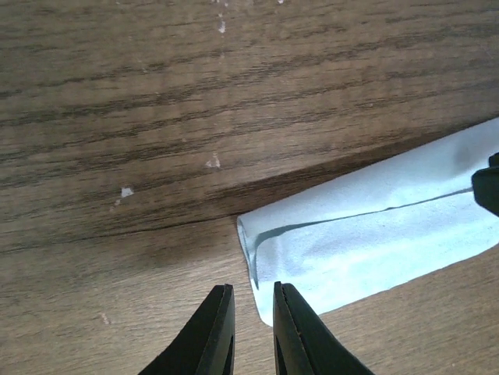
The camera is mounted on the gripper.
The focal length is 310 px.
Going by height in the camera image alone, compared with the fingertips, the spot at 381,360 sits lower.
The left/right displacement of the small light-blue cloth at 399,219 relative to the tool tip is 0.065 m to the right.
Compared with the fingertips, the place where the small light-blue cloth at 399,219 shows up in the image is higher.
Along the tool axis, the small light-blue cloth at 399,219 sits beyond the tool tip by 0.046 m.
